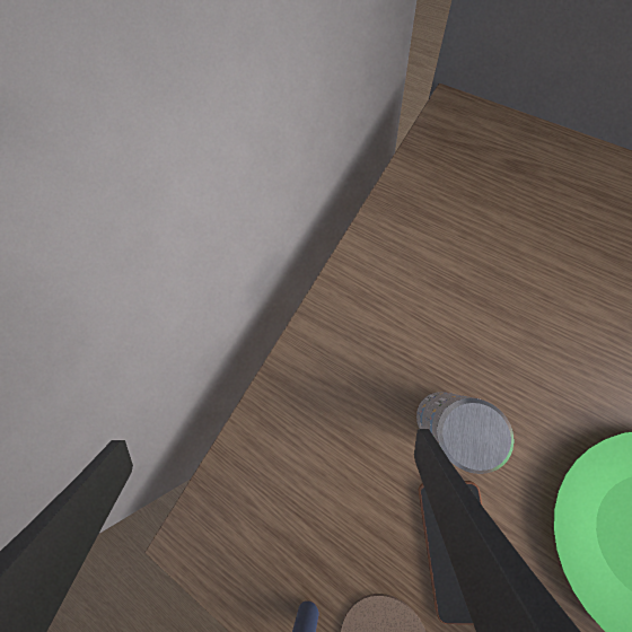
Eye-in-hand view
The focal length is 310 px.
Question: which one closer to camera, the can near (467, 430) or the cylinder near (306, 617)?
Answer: the can

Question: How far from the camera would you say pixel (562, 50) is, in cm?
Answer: approx. 37.1cm

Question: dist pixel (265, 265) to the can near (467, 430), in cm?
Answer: approx. 32.0cm

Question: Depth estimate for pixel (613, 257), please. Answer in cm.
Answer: approx. 40.2cm

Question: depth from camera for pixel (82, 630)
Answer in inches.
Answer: approx. 48.4in

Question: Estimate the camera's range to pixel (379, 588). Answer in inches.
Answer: approx. 14.6in

